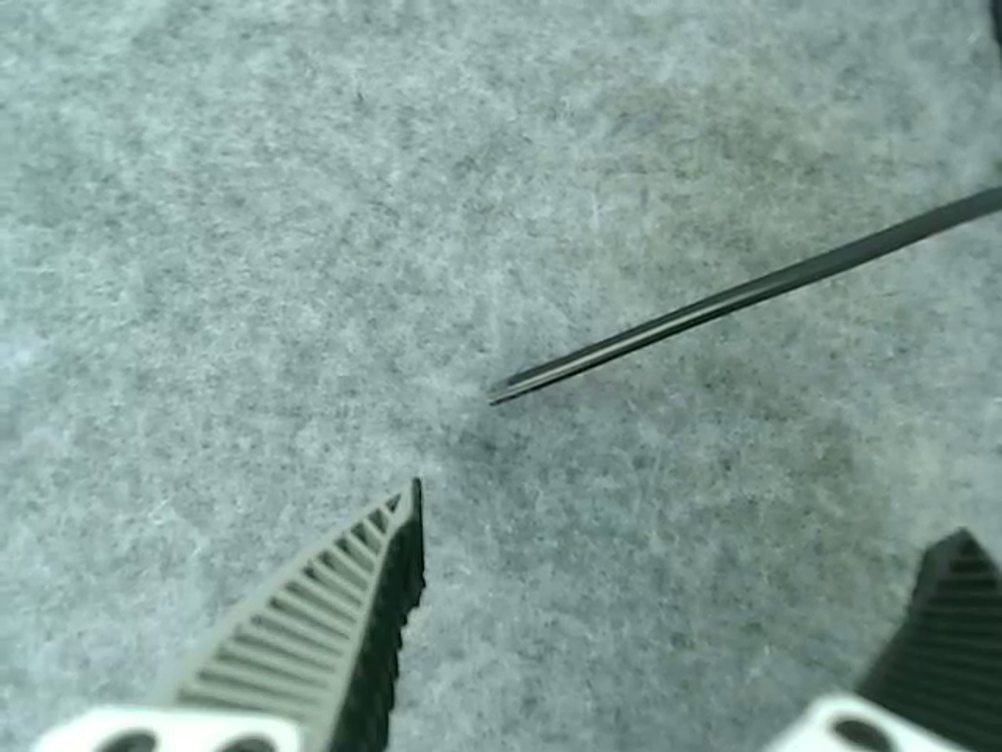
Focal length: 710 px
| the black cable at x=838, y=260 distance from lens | 5.4 inches. |
